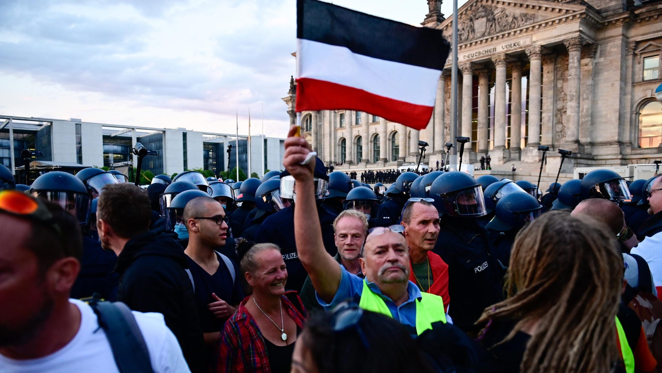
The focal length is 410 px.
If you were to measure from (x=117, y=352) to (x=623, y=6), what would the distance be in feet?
114

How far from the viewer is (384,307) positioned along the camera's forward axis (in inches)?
92.7

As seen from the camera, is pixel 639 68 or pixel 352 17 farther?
pixel 639 68

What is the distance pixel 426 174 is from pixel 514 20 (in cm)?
2930

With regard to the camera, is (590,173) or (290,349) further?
(590,173)

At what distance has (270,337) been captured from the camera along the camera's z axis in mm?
2682

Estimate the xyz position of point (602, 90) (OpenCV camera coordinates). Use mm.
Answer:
(18542, -6537, 27906)

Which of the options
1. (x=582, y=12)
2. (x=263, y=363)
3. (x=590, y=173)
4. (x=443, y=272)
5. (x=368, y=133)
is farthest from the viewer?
(x=368, y=133)

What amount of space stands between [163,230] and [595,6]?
33.7 meters

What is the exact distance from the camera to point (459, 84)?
3728cm

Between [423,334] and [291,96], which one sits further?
[291,96]

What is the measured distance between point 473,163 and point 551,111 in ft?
21.8

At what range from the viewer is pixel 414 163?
35.7 meters

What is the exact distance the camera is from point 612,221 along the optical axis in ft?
10.4

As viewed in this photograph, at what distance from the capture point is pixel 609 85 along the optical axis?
2755cm

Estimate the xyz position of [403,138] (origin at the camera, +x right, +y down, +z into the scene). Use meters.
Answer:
(6.96, -4.59, 39.44)

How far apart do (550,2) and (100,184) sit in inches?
1225

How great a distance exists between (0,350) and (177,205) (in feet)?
10.5

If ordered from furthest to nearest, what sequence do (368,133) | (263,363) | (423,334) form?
(368,133), (263,363), (423,334)

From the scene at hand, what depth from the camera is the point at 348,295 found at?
8.27ft

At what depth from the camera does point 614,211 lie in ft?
10.5

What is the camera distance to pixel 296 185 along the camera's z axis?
2246mm

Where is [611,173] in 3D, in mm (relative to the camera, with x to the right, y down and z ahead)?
(4991, -240, 7289)
